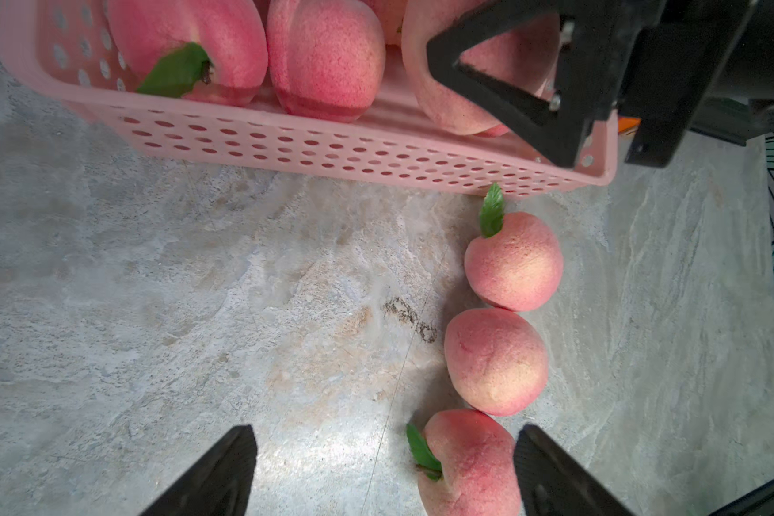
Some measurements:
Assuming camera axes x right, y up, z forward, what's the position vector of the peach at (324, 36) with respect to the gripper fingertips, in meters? (-0.033, 0.173, 0.071)
